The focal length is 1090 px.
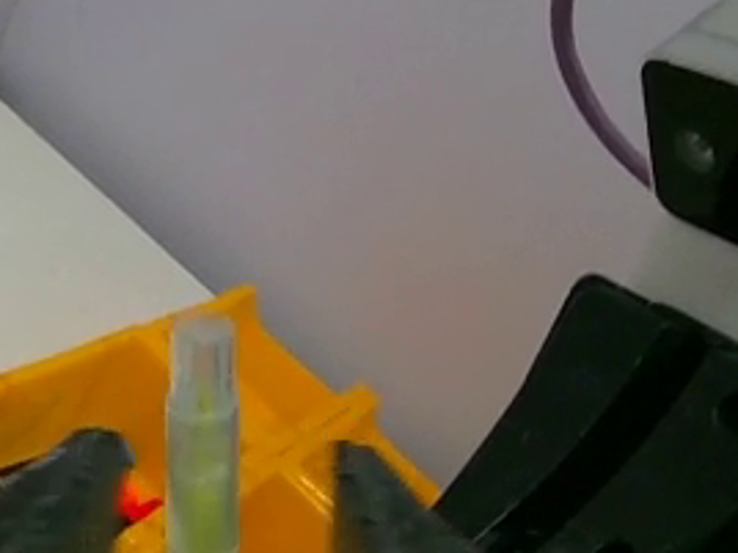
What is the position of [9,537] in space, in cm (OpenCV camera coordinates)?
(-3.4, 2.5, 9.9)

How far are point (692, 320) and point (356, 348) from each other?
699 millimetres

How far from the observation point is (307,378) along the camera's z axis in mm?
810

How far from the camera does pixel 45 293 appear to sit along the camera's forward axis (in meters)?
0.772

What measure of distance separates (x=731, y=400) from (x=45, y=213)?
743mm

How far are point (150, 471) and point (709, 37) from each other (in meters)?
0.528

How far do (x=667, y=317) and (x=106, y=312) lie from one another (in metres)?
0.636

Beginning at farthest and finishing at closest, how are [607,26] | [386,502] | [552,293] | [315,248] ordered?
[315,248] > [552,293] > [607,26] > [386,502]

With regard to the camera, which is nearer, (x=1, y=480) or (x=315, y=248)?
(x=1, y=480)

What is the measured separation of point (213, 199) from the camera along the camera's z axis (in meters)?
0.943

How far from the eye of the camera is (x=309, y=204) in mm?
907

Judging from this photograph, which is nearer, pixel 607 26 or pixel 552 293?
pixel 607 26

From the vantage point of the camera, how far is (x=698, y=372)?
19.8cm

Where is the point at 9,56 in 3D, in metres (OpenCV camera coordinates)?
(-0.339, -0.208, 1.003)

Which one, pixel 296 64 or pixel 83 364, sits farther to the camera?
pixel 296 64

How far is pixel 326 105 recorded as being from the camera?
0.885 metres

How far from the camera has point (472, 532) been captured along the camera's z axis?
19.8cm

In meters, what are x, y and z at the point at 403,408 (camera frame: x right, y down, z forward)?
(0.027, 0.111, 0.909)

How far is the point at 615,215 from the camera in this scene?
2.668ft

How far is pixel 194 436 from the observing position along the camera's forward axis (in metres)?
0.132

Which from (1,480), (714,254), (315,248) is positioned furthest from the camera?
(315,248)

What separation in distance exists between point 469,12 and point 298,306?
0.916ft

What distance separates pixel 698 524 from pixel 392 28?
0.708m
